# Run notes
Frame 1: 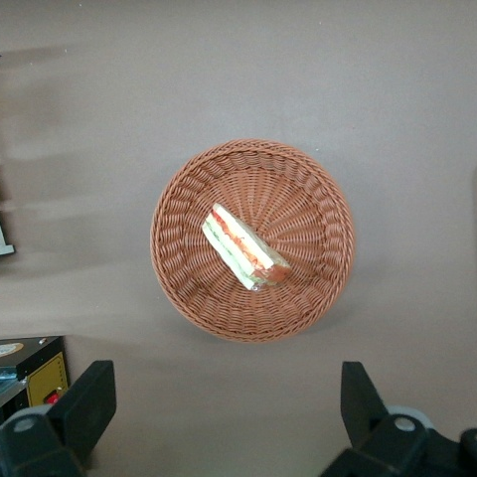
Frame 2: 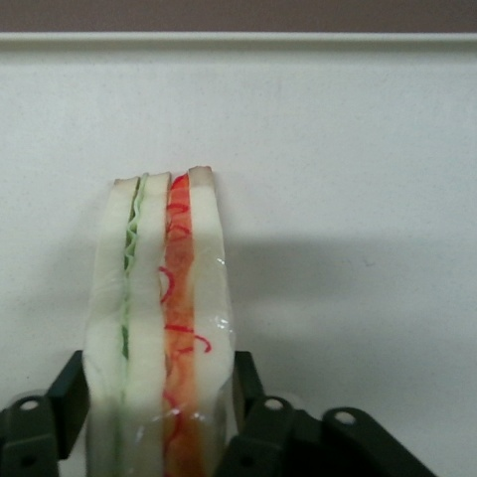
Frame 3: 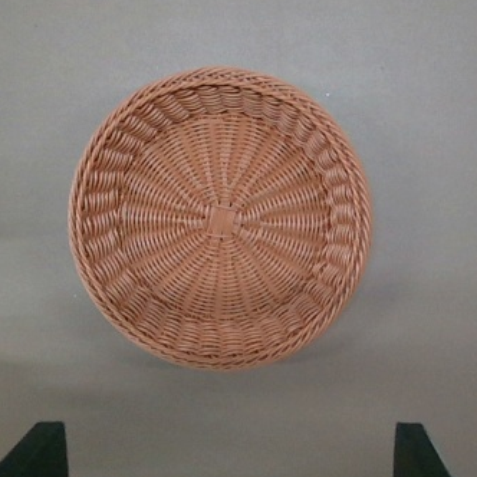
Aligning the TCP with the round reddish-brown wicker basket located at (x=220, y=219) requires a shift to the left.
